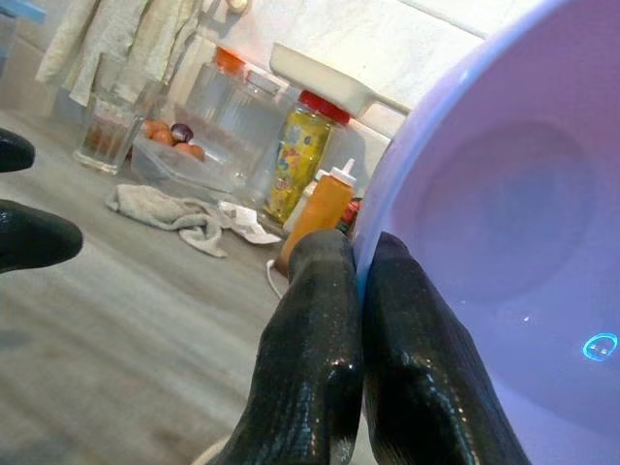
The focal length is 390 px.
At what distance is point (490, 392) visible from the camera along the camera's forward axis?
0.06 m

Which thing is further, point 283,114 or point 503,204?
point 283,114

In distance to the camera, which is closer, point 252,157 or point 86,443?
point 86,443

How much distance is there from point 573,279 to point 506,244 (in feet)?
0.09

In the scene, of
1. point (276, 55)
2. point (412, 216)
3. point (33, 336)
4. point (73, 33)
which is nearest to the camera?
point (412, 216)

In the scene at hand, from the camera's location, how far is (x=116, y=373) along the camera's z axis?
0.817 ft

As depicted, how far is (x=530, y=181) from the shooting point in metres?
0.12

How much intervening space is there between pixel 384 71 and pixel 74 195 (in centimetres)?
59.4

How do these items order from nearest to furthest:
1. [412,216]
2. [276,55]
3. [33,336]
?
[412,216]
[33,336]
[276,55]

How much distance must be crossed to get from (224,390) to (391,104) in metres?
0.59

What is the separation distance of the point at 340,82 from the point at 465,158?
1.899ft

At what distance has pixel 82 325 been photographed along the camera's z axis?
27.2 centimetres

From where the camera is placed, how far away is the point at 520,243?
0.13 metres

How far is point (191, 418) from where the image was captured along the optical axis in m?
0.25

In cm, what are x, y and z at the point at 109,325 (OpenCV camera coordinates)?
(-14.4, 7.2, 28.4)

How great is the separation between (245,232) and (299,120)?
24.7cm

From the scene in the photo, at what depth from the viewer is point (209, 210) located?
21.64 inches

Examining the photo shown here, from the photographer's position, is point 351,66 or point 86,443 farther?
point 351,66

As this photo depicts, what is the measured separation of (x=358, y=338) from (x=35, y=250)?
139mm

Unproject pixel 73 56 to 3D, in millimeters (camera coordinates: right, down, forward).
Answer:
(-529, -384, 886)

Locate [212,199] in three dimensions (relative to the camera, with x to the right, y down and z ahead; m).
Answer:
(-0.141, -0.041, 0.583)

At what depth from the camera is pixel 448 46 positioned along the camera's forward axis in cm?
73.2

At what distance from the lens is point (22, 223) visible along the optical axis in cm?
14.0
